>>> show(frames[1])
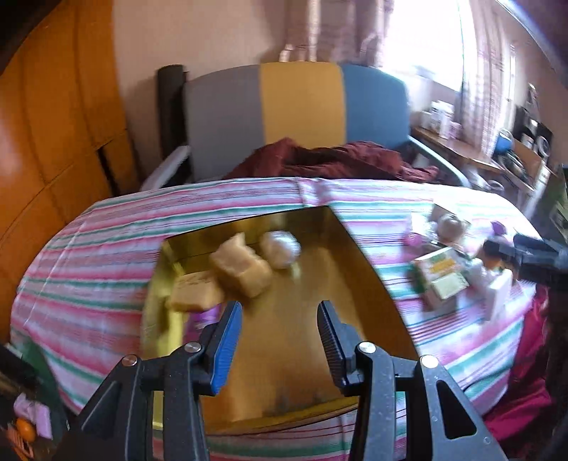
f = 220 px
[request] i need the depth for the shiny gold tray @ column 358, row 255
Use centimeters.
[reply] 26.8
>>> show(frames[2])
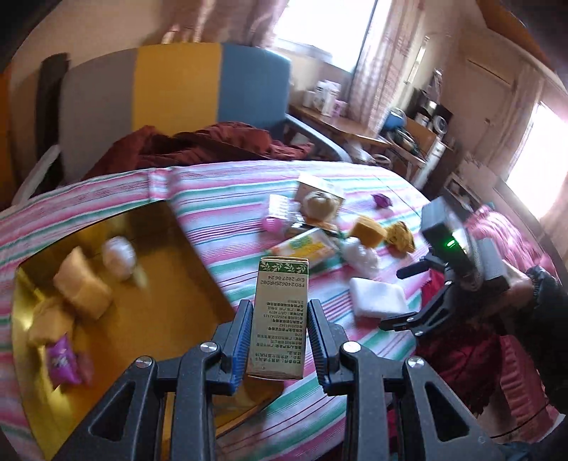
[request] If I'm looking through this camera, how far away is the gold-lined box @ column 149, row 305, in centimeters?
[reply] 22.1
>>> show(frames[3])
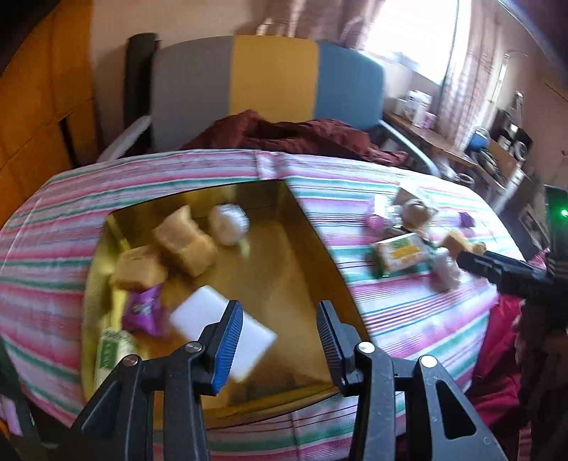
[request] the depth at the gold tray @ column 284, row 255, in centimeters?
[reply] 29.2
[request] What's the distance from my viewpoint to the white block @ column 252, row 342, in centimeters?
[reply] 18.8
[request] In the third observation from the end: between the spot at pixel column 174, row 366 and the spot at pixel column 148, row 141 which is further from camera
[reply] spot at pixel column 148, row 141
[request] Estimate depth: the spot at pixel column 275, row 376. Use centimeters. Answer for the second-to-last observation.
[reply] 9.5
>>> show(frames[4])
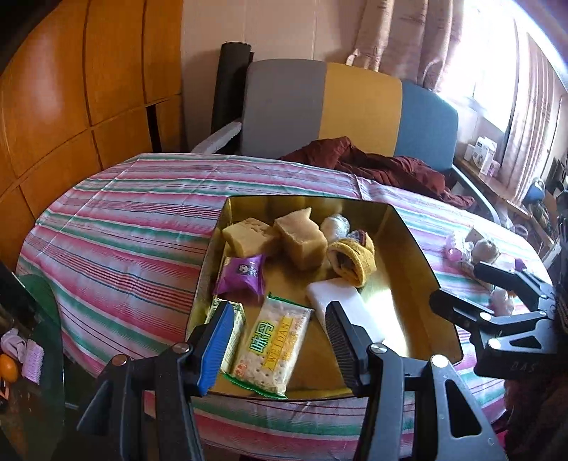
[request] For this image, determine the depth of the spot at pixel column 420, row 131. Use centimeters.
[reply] 79.2
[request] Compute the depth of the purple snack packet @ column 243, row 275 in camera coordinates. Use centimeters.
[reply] 24.4
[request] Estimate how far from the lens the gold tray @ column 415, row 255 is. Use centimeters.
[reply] 26.3
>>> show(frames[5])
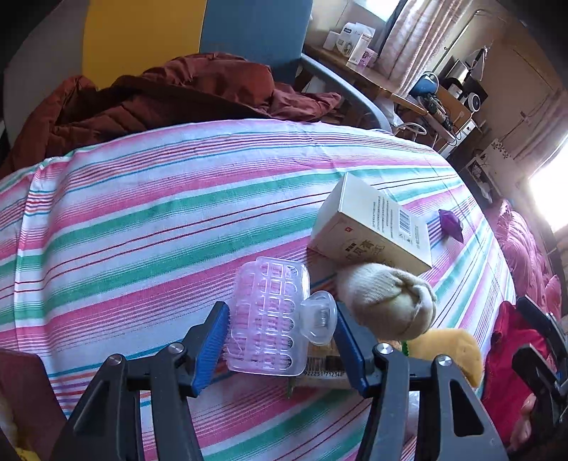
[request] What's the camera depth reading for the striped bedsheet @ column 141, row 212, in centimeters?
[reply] 14.5
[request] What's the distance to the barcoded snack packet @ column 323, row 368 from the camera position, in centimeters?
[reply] 11.7
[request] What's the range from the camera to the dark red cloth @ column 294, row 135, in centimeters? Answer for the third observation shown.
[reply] 57.3
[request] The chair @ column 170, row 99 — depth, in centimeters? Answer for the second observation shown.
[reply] 66.9
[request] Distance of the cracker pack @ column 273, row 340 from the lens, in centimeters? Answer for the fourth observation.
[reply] 19.6
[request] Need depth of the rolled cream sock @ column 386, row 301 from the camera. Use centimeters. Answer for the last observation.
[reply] 10.5
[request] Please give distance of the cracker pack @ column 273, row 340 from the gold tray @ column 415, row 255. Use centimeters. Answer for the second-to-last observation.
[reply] 22.1
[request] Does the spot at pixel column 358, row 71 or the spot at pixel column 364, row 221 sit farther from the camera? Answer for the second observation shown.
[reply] spot at pixel column 358, row 71
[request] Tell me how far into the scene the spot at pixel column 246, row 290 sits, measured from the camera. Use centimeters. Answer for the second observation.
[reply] 26.8
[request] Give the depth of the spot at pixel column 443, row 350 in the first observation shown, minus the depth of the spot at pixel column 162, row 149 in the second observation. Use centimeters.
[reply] -30.5
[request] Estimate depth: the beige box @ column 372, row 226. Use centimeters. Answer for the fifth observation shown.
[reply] 14.2
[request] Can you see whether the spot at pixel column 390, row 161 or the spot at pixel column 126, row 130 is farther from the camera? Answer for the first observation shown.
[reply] spot at pixel column 126, row 130
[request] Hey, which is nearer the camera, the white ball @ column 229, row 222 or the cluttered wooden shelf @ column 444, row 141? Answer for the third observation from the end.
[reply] white ball
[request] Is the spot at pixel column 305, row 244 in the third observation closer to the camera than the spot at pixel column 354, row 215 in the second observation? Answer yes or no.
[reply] Yes
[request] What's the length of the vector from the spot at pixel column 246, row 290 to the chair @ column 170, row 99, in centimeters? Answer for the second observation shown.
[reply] 88.0
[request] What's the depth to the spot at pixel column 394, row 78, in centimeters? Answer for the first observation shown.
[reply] 74.2
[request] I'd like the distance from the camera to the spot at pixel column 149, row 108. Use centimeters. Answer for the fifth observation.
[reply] 22.4
